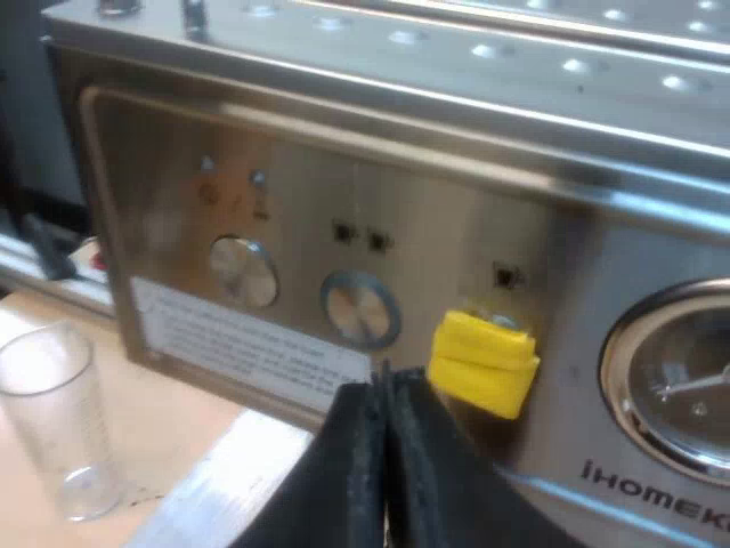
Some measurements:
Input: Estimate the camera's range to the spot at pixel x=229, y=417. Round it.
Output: Roughly 19in.
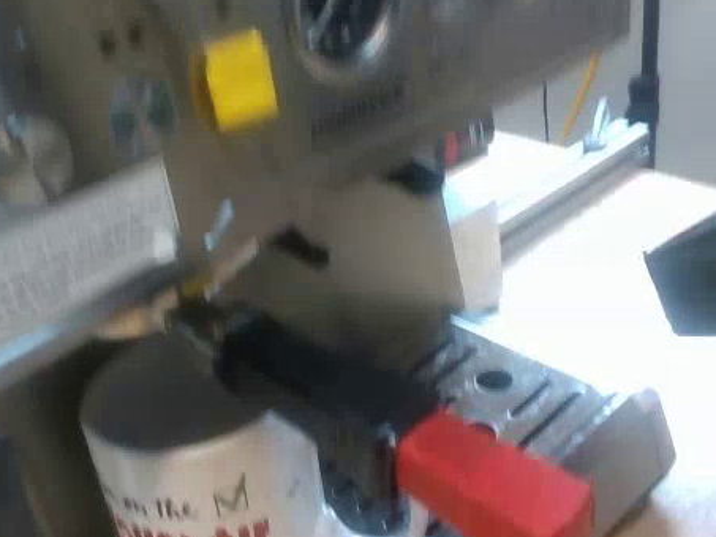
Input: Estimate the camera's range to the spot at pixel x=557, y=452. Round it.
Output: Roughly 17in.
